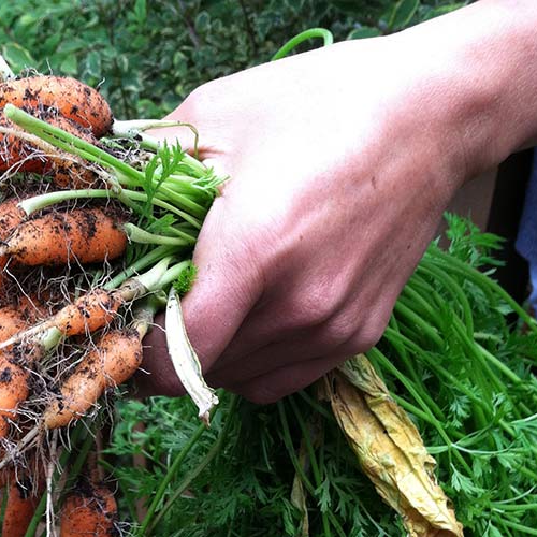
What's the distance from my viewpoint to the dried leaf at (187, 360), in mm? 356 millimeters
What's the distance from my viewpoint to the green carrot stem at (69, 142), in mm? 355 millimeters
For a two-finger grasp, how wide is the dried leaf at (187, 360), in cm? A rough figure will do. 1 centimeter
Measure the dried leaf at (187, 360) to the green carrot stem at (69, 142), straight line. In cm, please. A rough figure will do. 9 centimeters
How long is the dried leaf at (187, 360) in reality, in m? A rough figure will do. 0.05 meters
